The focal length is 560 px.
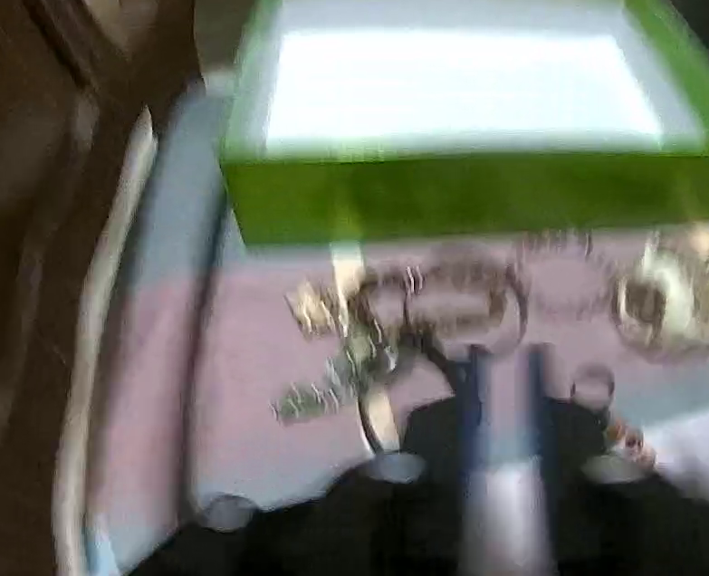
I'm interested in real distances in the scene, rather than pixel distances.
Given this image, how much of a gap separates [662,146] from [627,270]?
2.98 inches

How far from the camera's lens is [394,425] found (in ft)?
0.784

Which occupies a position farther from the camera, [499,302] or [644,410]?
[499,302]

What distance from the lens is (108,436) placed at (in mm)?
204

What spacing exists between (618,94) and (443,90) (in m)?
0.131

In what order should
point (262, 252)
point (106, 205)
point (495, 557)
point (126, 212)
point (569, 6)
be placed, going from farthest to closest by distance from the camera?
point (569, 6), point (262, 252), point (126, 212), point (106, 205), point (495, 557)

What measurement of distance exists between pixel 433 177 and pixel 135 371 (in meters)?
0.157

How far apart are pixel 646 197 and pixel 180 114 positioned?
10.66 inches

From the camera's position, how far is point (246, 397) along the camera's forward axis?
0.809ft

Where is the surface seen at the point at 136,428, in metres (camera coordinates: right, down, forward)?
(-0.090, 0.057, 0.209)

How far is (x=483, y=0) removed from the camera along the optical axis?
36.2 cm

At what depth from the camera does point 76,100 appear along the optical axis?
20.6cm

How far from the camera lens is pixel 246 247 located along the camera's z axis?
0.286 meters

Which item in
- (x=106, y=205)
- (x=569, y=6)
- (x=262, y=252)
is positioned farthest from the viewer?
(x=569, y=6)

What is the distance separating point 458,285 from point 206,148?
15.7 centimetres

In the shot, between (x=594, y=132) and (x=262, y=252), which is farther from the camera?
(x=594, y=132)

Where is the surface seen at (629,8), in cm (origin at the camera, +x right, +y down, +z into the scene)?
(20.2, -21.3, 34.6)

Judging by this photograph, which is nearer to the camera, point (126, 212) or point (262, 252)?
point (126, 212)

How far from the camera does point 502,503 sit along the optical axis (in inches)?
8.49

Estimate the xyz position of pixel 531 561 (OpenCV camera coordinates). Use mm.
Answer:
(65, 114, 200)

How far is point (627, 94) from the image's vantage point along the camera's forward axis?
35.1cm

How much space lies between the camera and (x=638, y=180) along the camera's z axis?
9.63 inches

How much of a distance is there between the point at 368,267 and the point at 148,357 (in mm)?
118
